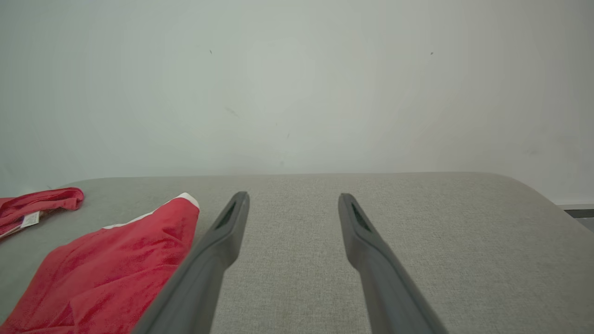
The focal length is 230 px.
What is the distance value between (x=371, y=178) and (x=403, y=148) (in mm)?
308

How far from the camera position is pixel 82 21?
1.913 feet

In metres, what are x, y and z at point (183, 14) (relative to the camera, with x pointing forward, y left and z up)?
(0.555, 0.283, 0.427)

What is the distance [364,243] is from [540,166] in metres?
0.897

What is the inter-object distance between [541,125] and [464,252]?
62.0 cm

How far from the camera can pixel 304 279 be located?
0.789 feet

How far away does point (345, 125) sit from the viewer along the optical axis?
64.6 cm

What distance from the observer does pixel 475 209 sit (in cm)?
32.0

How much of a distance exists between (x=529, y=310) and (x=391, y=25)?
1.914 feet

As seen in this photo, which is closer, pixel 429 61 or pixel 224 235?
pixel 224 235

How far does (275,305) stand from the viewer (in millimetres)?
220

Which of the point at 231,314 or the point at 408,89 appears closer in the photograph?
the point at 231,314

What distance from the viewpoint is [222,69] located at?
0.609 metres

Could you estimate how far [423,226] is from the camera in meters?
0.296

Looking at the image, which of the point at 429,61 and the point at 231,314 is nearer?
the point at 231,314

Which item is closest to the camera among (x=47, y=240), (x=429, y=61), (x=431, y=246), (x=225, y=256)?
(x=225, y=256)

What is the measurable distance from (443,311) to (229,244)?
218 mm

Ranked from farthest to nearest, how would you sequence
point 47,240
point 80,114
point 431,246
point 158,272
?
point 80,114, point 47,240, point 431,246, point 158,272

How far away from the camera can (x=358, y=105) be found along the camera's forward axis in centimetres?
61.6

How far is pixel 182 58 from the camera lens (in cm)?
60.6

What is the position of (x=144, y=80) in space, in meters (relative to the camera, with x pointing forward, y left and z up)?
(0.646, 0.440, 0.304)

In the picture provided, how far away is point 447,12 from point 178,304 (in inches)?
27.89

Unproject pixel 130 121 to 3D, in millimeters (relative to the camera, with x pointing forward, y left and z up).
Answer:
(717, 532, 202)
